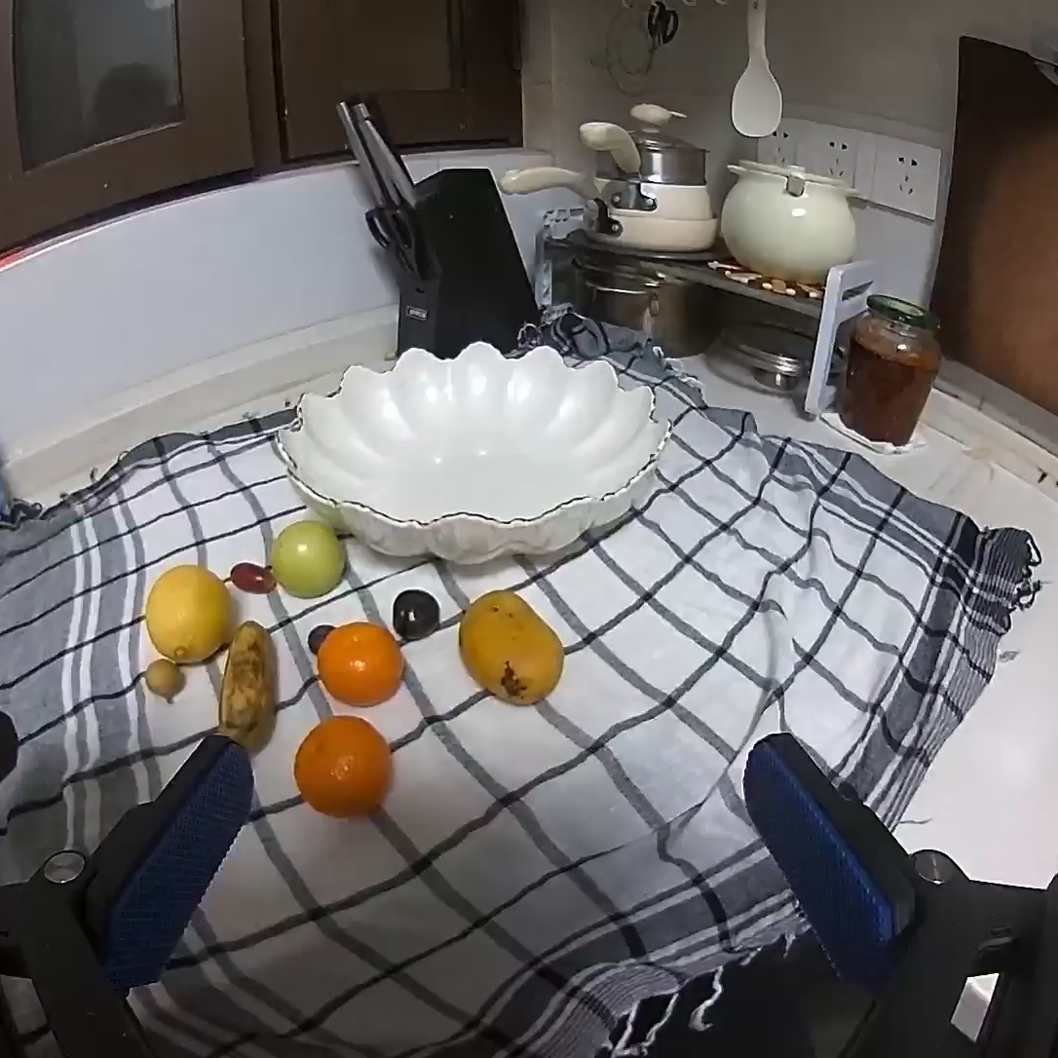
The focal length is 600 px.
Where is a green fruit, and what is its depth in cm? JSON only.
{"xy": [306, 554], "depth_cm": 36.4}
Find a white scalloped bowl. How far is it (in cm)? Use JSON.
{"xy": [479, 453], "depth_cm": 50.9}
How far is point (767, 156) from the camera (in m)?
0.592
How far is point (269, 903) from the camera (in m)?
0.225
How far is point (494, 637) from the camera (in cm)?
30.5
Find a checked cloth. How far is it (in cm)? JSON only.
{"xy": [403, 981], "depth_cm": 20.1}
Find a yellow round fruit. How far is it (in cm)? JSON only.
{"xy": [187, 602], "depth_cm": 31.4}
